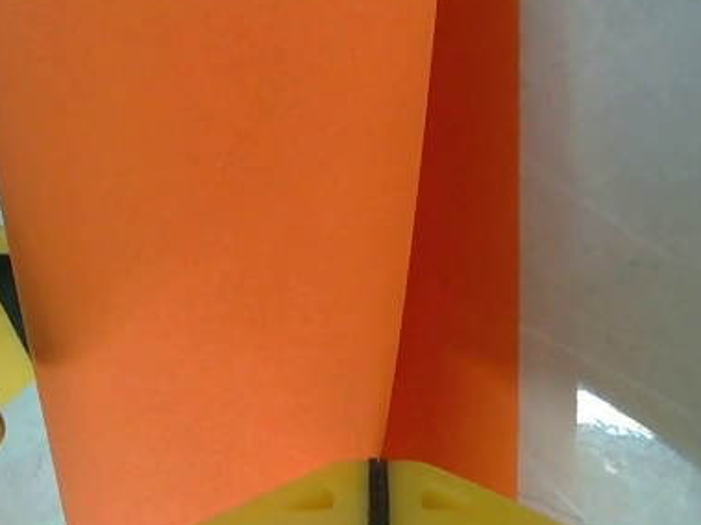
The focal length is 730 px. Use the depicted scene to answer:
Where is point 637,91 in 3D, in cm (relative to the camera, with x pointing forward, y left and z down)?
(7.9, -3.2, -1.9)

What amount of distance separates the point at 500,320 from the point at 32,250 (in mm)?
77

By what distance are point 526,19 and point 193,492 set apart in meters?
0.097

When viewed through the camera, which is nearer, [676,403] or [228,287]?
[676,403]

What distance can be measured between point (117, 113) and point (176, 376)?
44 millimetres

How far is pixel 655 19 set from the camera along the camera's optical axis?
0.075 m

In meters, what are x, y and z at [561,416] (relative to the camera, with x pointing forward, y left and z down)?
(0.102, -0.030, 0.022)

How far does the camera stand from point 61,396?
13.3 cm

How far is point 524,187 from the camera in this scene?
3.67 inches

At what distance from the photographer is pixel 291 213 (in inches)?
4.13

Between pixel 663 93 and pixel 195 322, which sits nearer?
pixel 663 93

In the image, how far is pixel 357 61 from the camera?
0.308ft

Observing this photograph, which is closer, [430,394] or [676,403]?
[676,403]

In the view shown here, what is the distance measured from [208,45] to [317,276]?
36 millimetres

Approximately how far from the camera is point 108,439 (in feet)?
0.437

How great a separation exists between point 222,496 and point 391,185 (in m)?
0.066

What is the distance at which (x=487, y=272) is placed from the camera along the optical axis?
0.100m

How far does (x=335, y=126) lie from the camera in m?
0.098

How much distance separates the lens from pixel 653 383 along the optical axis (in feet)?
0.296

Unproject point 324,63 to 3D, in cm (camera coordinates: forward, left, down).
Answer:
(9.6, 0.3, -2.6)

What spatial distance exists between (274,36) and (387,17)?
0.016 metres
